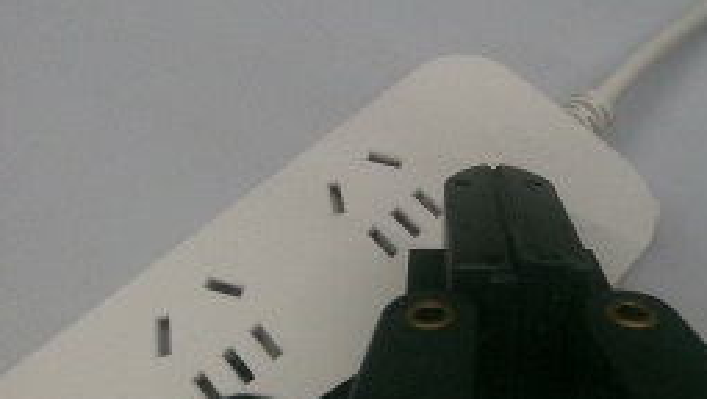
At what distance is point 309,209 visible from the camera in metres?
0.135

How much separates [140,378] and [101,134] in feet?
0.298

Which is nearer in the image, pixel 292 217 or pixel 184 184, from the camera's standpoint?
pixel 292 217

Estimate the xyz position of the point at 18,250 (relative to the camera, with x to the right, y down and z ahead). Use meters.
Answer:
(-0.087, 0.013, 0.170)

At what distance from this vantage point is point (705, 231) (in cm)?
15.6

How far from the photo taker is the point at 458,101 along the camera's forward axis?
0.475 ft

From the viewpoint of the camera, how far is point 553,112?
0.465ft

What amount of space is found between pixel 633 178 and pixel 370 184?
60 millimetres

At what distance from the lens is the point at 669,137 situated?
0.559 feet

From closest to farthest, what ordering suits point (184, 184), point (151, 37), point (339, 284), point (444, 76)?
point (339, 284) < point (444, 76) < point (184, 184) < point (151, 37)

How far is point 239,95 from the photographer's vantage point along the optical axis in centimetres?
18.9

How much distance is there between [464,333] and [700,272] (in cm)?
11.6

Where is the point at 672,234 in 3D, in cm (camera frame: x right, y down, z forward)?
(8.7, 1.0, 15.6)

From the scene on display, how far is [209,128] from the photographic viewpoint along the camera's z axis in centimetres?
18.4

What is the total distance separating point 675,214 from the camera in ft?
0.521

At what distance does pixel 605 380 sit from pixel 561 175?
79mm

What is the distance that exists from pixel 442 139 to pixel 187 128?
0.272 feet

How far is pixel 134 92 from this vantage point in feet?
0.633

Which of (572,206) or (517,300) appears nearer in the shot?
(517,300)

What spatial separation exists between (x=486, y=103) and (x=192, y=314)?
0.266ft

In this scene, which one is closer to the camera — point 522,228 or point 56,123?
point 522,228

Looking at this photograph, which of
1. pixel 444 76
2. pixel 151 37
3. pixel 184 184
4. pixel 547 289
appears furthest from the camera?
pixel 151 37

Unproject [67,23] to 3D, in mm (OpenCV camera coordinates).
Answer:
(-94, -59, 209)
